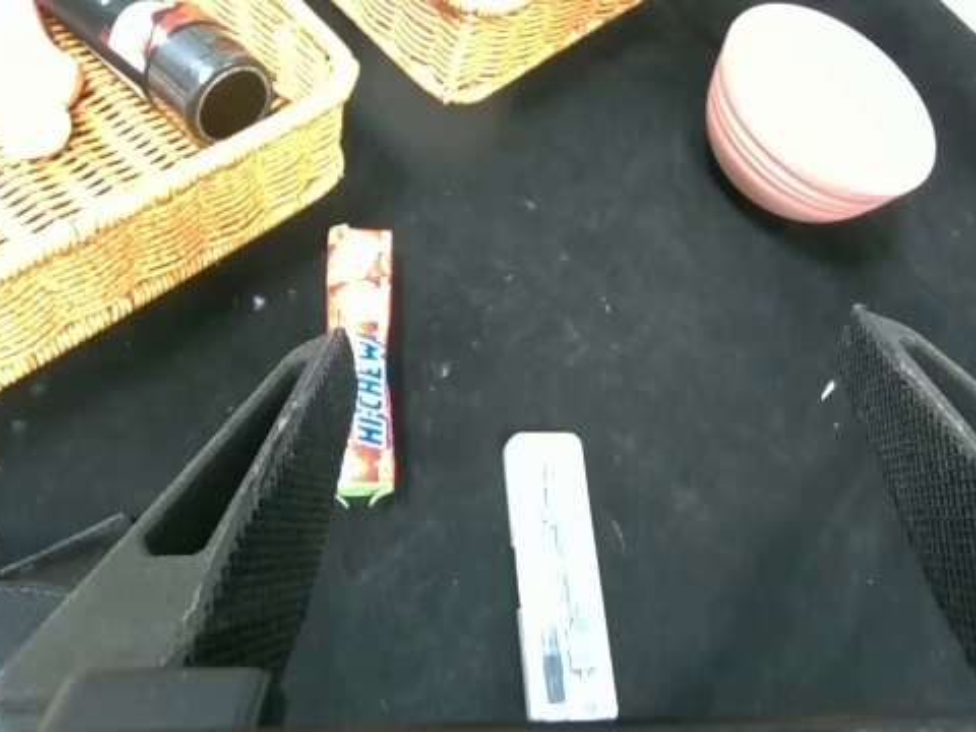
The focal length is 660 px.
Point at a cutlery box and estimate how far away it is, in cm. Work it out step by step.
Location: (558, 576)
Endpoints: (518, 580), (599, 573)
Size in the image = sqrt((599 - 518)^2 + (580 - 573)^2) = 81 px
True size: about 3.6 cm
Depth = focal length * true size / size in the image = 660 * 3.6 / 81 = 29.3 cm
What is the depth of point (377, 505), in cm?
28.0
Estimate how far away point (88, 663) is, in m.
0.064
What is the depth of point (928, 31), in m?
0.605
